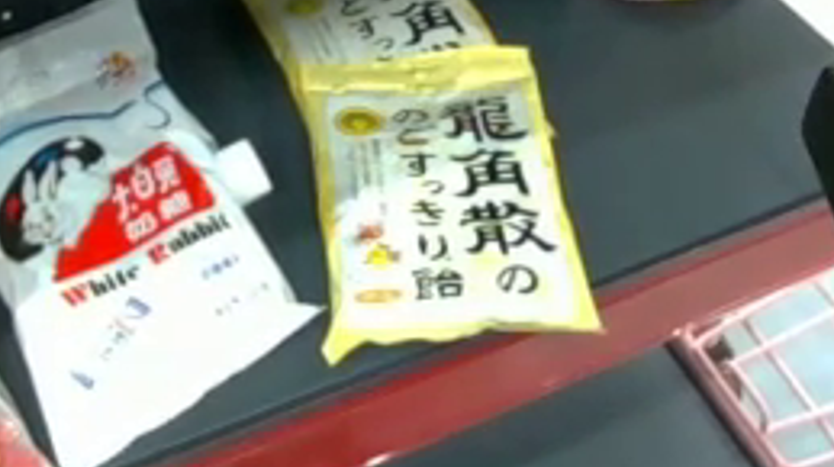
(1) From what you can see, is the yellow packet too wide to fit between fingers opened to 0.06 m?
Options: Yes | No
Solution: Yes
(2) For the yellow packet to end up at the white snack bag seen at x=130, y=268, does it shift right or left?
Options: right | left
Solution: left
